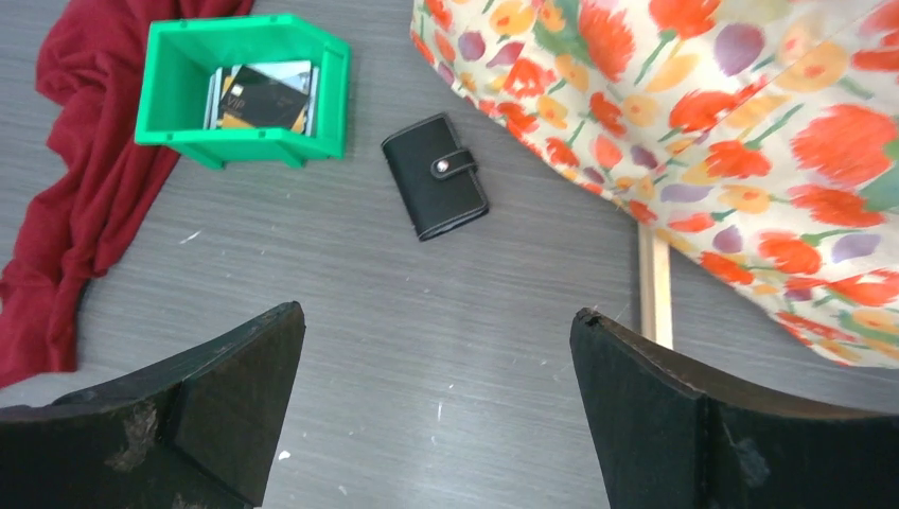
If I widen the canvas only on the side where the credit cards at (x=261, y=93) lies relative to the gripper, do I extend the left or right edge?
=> left
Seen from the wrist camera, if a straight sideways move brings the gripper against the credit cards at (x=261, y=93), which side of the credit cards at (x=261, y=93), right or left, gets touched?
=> right
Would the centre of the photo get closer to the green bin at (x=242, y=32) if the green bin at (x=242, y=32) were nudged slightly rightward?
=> yes
